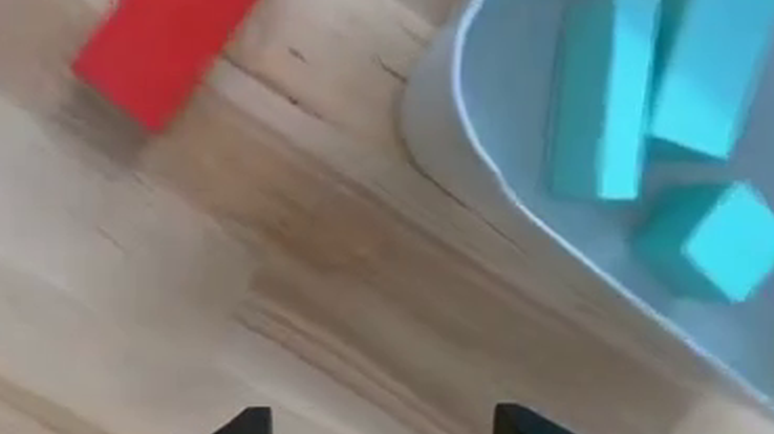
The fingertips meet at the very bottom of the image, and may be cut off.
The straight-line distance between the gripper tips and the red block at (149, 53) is 14.2 centimetres.
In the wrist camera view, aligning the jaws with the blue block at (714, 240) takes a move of 11.1 centimetres to the right and 0.3 centimetres up.
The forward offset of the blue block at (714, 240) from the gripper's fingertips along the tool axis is 11.4 centimetres.
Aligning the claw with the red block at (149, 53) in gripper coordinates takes 6.2 centimetres to the left and 5.8 centimetres up.
